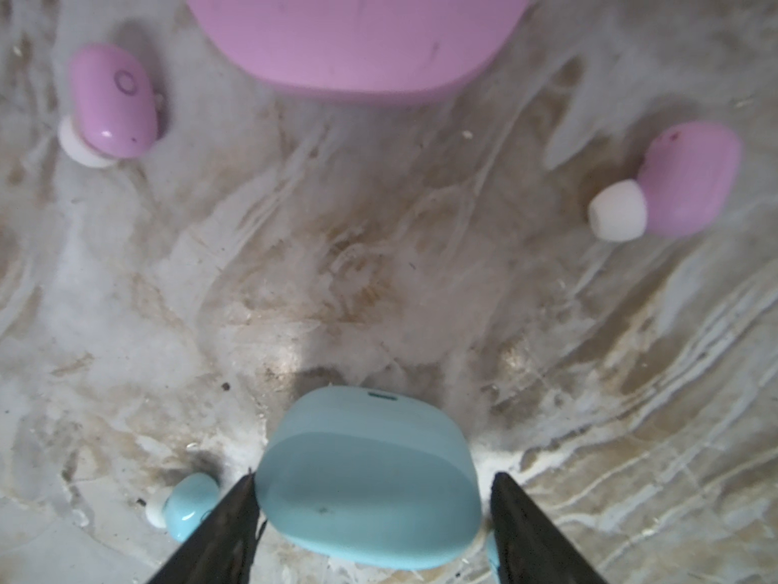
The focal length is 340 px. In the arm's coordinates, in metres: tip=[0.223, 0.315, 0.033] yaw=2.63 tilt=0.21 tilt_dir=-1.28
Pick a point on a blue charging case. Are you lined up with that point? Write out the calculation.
Blue charging case: pixel (371, 503)
Spot straight below the gripper: (370, 492)
Gap right in the picture ≈ 0.001 m
Gap up in the picture ≈ 0.008 m (measured in the arm's xy plane; from this camera angle, the point appears below the landing spot)
Picture right, in the arm's axes = (cos(yaw), sin(yaw)) = (cos(2.63), sin(2.63)) = (-0.872, 0.490)
Picture up, in the arm's axes = (-sin(yaw), cos(yaw)) = (-0.490, -0.872)
Move = gap right × picture right + gap up × picture up = 0.001 × (-0.872, 0.490) + 0.008 × (-0.490, -0.872) = (-0.005, -0.006) m
Goal = tip + move = (0.223, 0.315) + (-0.005, -0.006) = (0.218, 0.309) m
Distance to move = √((-0.005)² + (-0.006)²) = 0.008 m
Lined up (within 0.02 m)? 0.008 < 0.02, so yes
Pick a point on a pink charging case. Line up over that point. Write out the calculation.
Pink charging case: pixel (359, 47)
Spot straight below the gripper: (370, 492)
Gap right in the picture ≈ 0.000 m
Gap up in the picture ≈ 0.096 m
Picture right, in the arm's axes = (cos(yaw), sin(yaw)) = (cos(2.63), sin(2.63)) = (-0.872, 0.490)
Picture up, in the arm's axes = (-sin(yaw), cos(yaw)) = (-0.490, -0.872)
Move = gap right × picture right + gap up × picture up = 0.000 × (-0.872, 0.490) + 0.096 × (-0.490, -0.872) = (-0.047, -0.084) m
Goal = tip + move = (0.223, 0.315) + (-0.047, -0.084) = (0.176, 0.231) m
Distance to move = √((-0.047)² + (-0.084)²) = 0.096 m
Lined up already (within 0.02 m)? 0.096 ≥ 0.02, so no
